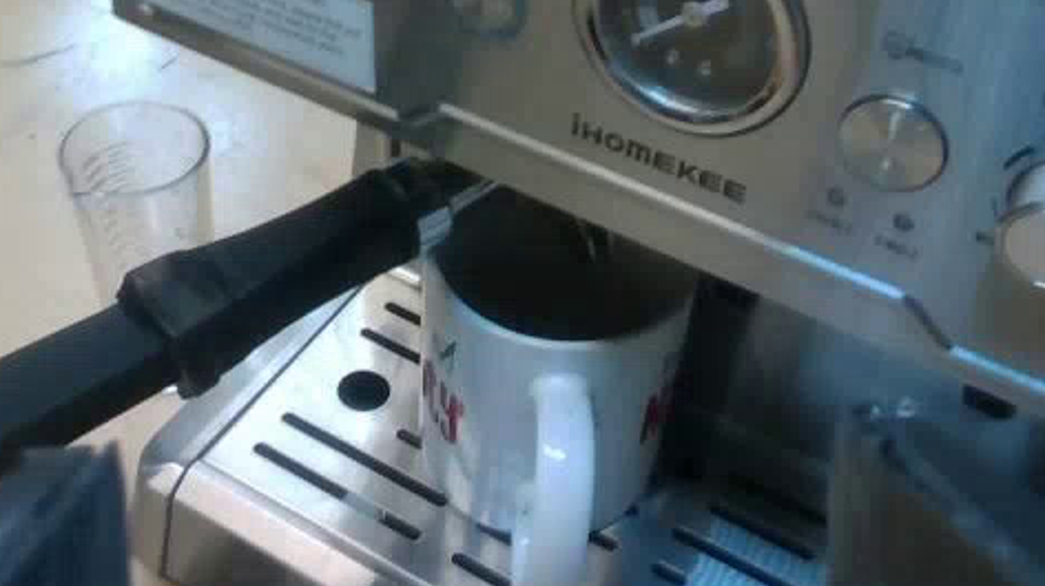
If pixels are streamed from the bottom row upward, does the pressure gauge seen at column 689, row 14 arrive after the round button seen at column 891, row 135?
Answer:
yes
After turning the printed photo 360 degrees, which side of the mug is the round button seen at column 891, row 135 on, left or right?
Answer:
right
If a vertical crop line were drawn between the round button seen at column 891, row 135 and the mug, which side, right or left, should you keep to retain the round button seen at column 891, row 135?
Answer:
right
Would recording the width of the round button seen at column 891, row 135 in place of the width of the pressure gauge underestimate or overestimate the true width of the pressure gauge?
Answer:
underestimate
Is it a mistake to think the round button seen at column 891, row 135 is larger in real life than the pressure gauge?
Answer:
yes
